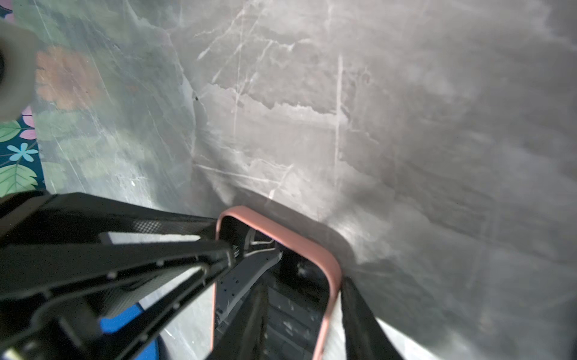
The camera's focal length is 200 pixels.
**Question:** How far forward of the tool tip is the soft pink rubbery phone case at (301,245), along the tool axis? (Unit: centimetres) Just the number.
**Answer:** 0.8

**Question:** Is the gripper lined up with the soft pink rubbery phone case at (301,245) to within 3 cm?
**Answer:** Yep.

